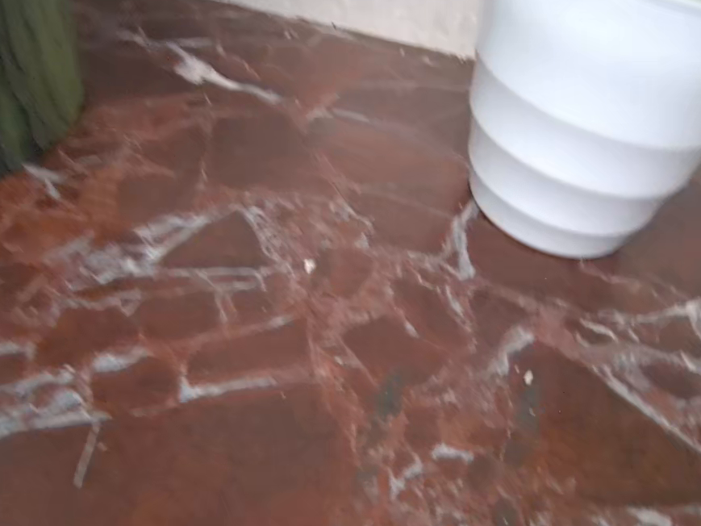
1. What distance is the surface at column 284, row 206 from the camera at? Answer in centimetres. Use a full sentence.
Measured from the camera, the surface at column 284, row 206 is 26.6 centimetres away.
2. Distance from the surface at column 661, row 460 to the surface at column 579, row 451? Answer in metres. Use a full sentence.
Measured in 3D, the distance from the surface at column 579, row 451 to the surface at column 661, row 460 is 0.032 metres.
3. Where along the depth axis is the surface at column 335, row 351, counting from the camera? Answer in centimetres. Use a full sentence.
Seen from the camera, the surface at column 335, row 351 lies at a depth of 20.7 centimetres.
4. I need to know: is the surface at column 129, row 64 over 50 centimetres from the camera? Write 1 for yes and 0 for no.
0
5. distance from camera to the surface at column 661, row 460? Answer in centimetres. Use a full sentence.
The distance between the lens and the surface at column 661, row 460 is 18.5 centimetres.
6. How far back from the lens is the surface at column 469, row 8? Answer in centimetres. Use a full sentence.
The surface at column 469, row 8 is at a depth of 41.7 centimetres.
